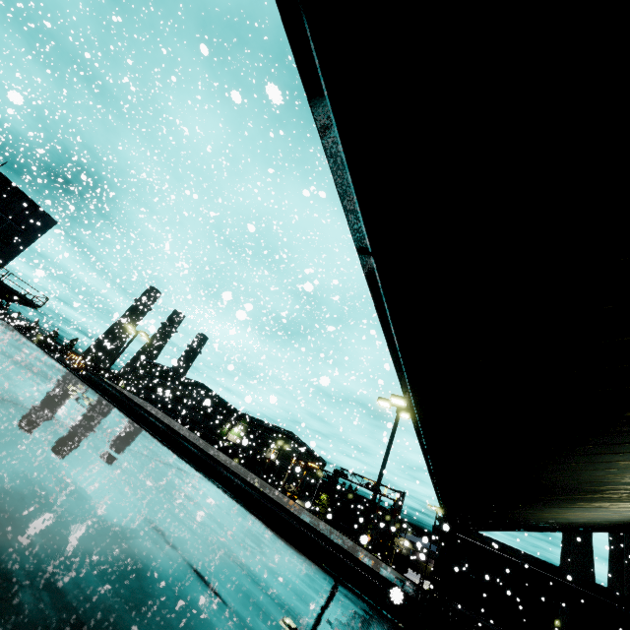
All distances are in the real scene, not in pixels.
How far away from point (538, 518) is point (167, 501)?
11750 millimetres

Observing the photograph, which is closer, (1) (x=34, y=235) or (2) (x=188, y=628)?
(2) (x=188, y=628)

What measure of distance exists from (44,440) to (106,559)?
0.99 meters

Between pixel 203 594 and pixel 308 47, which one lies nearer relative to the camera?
pixel 203 594

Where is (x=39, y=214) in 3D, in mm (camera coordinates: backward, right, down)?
(-28266, -24688, -9054)

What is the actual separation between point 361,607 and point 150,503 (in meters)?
1.62

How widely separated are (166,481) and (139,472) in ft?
0.90

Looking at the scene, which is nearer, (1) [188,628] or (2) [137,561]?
(1) [188,628]

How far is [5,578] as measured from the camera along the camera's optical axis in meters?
0.68

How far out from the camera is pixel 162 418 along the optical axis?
26.7 feet

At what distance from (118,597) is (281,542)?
206 centimetres

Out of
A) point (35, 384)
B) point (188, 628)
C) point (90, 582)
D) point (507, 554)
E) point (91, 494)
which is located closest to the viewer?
point (90, 582)

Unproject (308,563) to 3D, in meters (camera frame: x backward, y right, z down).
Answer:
(-2.43, -0.05, 1.92)

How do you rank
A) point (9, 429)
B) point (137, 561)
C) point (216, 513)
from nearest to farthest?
point (137, 561)
point (9, 429)
point (216, 513)

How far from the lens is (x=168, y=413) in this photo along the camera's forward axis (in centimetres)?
6425

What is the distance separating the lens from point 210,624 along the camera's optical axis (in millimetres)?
950

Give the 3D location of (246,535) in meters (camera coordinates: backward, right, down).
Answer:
(-2.13, -0.46, 1.50)

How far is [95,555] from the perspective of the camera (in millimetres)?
940

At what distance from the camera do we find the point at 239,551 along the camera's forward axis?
5.72 ft

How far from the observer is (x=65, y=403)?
9.07 feet

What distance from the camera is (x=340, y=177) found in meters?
1.67

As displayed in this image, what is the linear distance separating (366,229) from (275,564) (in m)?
2.08

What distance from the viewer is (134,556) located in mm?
1060
